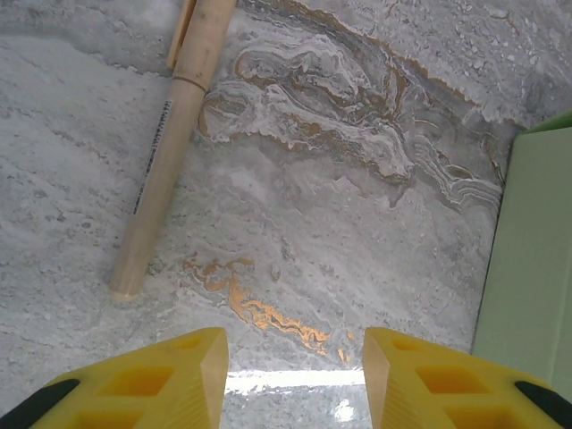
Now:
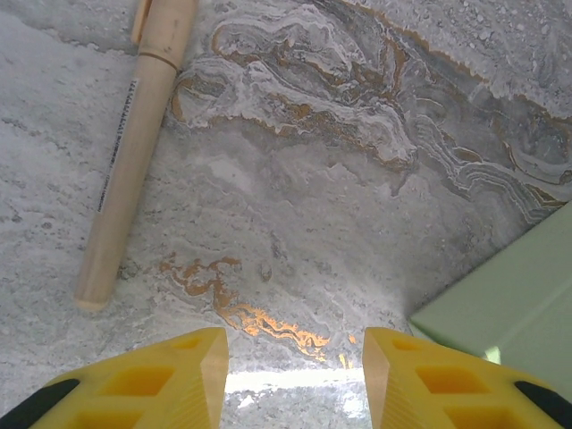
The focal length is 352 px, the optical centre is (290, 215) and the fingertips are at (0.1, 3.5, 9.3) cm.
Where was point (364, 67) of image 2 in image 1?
[369, 91]
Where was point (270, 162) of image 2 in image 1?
[283, 174]
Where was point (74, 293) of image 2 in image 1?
[108, 286]
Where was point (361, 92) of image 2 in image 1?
[366, 113]
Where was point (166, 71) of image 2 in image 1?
[197, 93]
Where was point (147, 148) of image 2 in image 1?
[178, 160]
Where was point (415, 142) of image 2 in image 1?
[412, 159]
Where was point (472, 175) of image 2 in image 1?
[463, 190]
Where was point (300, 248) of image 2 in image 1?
[307, 252]
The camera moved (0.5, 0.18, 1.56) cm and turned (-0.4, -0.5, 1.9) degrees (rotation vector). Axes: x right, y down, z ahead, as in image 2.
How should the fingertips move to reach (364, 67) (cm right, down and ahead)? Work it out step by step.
Same point in image 1: (369, 91)
Lens distortion: small
Corrected for the turn = (369, 91) rotated by (0.4, 0.5, -1.9) degrees = (368, 85)
Disparity in y = 85 − 67 = 18 px
Pixels from centre = 85 − 215 = -130 px
Depth = (focal length × move down − pixels from centre × move ahead) ÷ disparity = (352 × 0.18 − (-130) × 1.56) ÷ 18 = (63.36 − (-202.8)) ÷ 18 = 266.16 ÷ 18 = 14.8 cm
Right of the camera = (x − centre x) × depth ÷ focal length = (364 − 290) × 14.8 ÷ 352 = 3.1 cm
Down from the camera = (y − centre y) × depth ÷ focal length = (67 − 215) × 14.8 ÷ 352 = -6.2 cm
From the fingertips = (right, down, depth) − fingertips = (3.1, -6.2, 14.8) − (0.1, 3.5, 9.3) = (3.0, -9.7, 5.5) cm
Between the fingers? no
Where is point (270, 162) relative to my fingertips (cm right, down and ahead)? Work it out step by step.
Same point in image 1: (283, 174)
Lens distortion: small
Corrected for the turn = (283, 174) rotated by (0.4, 0.5, -1.9) degrees = (285, 172)
Disparity in x = 285 − 270 = 15 px
Pixels from centre = 285 − 290 = -5 px
Depth = (focal length × move right − pixels from centre × move ahead) ÷ disparity = (352 × 0.5 − (-5) × 1.56) ÷ 15 = (176 − (-7.8)) ÷ 15 = 183.8 ÷ 15 = 12.3 cm
Right of the camera = (x − centre x) × depth ÷ focal length = (270 − 290) × 12.3 ÷ 352 = -0.7 cm
Down from the camera = (y − centre y) × depth ÷ focal length = (162 − 215) × 12.3 ÷ 352 = -1.9 cm
From the fingertips = (right, down, depth) − fingertips = (-0.7, -1.9, 12.3) − (0.1, 3.5, 9.3) = (-0.8, -5.4, 3.0) cm
Between the fingers? no
